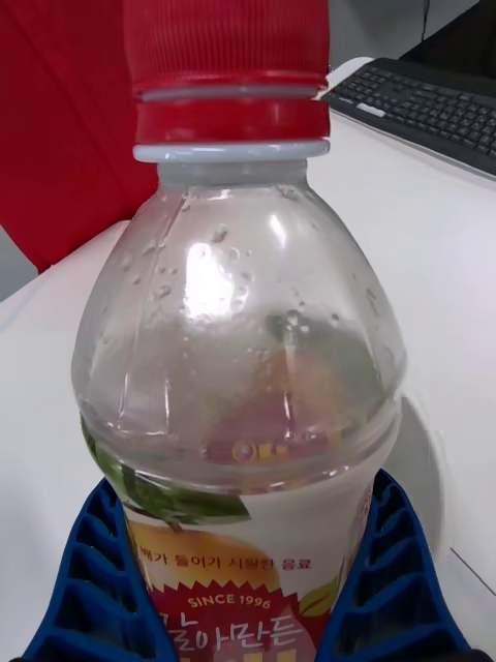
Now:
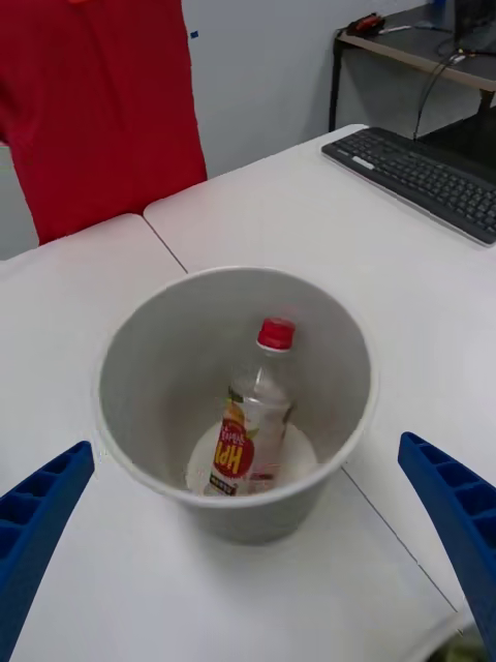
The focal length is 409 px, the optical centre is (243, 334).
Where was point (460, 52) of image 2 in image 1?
out of view
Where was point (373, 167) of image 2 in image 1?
[384, 113]
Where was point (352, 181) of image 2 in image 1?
[362, 135]
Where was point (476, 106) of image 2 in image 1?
out of view
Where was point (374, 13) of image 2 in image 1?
out of view
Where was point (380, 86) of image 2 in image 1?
out of view
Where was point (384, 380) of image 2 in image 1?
[431, 383]
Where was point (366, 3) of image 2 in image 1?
out of view
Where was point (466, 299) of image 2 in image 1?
out of view
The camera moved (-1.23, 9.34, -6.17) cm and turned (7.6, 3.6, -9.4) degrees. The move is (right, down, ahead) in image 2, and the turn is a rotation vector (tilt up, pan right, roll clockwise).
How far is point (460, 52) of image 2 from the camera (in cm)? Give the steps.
Match in image 1: out of view, so can't triangulate
Estimated depth ~ 143.5 cm
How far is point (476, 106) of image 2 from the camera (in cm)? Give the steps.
Match in image 1: out of view, so can't triangulate
Estimated depth ~ 246.9 cm
